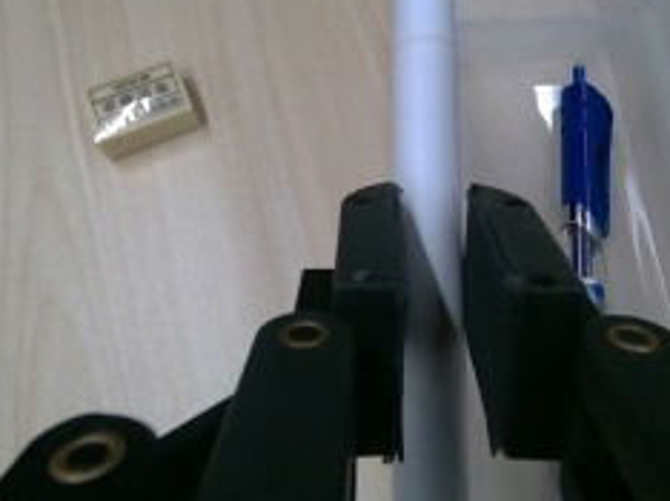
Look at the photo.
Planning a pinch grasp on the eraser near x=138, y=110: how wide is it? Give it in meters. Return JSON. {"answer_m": 0.03}
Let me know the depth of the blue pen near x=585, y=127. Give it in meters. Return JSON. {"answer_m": 0.19}
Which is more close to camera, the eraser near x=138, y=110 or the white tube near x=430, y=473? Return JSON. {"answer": "white tube"}
